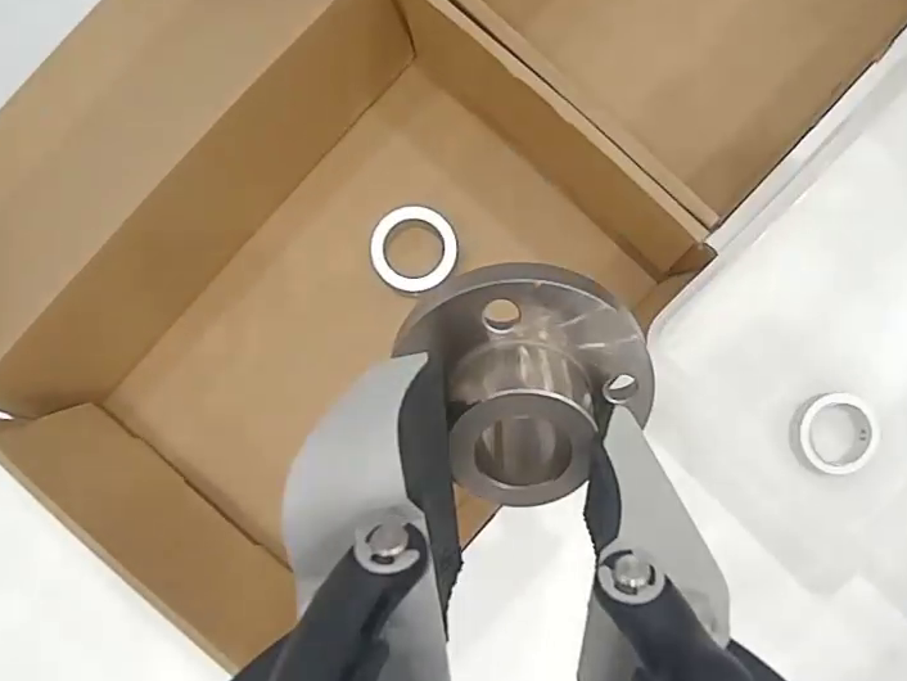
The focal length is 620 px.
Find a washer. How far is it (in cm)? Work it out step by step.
Location: (833, 431)
Edge pixels: (794, 448), (876, 421)
Size in pixels = √((876 - 794)² + (448 - 421)²) = 86 px
True size ≈ 5.4 cm
Depth = focal length × true size / size in pixels = 620 × 5.4 / 86 = 38.9 cm
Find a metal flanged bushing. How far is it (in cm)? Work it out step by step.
Location: (536, 346)
Edge pixels: (448, 415), (638, 324)
Size in pixels = √((638 - 448)² + (415 - 324)²) = 211 px
True size ≈ 4.4 cm
Depth = focal length × true size / size in pixels = 620 × 4.4 / 211 = 12.9 cm
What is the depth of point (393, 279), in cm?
35.4
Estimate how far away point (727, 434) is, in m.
0.37
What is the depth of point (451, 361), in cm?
12.2
